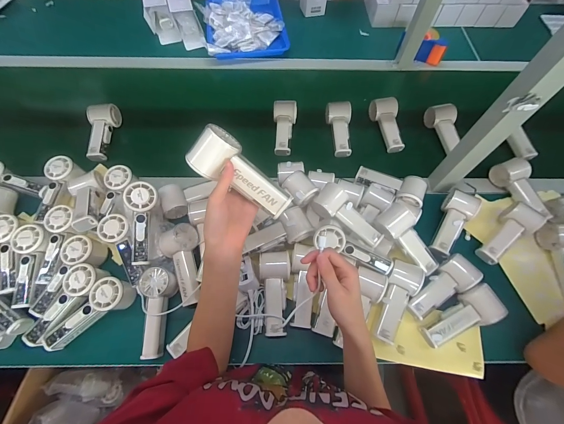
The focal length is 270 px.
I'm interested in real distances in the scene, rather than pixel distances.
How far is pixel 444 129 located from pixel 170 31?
910mm

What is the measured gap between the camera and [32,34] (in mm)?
975

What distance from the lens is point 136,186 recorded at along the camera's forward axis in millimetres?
503

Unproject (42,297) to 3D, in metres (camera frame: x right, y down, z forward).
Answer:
(-0.440, 0.157, 0.493)

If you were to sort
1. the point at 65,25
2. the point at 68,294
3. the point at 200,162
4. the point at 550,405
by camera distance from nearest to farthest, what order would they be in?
the point at 200,162
the point at 68,294
the point at 550,405
the point at 65,25

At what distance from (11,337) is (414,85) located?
1.211 metres

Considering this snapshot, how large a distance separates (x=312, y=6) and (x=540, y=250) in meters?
0.977

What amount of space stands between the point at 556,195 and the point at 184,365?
0.860 meters

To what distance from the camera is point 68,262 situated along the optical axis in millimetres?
504

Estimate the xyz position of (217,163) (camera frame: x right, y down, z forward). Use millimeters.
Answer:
(-88, -67, 368)

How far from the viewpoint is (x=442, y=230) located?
571 mm

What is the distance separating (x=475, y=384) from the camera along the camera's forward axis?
0.725m

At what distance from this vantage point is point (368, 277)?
1.689ft

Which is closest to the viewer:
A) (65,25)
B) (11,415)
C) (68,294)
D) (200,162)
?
(200,162)

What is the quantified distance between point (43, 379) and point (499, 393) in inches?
48.66

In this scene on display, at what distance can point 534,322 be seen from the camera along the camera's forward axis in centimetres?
51.9

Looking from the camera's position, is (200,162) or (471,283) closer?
(200,162)

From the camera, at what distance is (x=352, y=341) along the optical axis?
0.366 meters

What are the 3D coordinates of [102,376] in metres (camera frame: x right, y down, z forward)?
(-0.529, 0.483, 0.791)

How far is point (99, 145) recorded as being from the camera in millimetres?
661

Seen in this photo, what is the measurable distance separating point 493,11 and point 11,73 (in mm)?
1979

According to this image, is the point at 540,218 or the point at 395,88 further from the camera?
the point at 395,88

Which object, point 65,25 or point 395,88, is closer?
point 395,88
